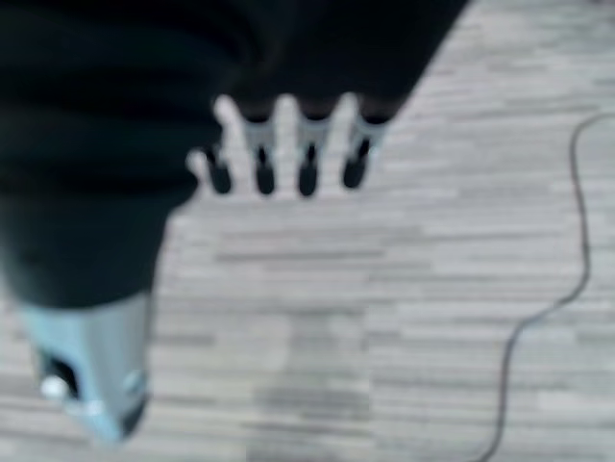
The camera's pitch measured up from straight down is 30 deg.
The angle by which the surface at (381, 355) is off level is 0 deg.
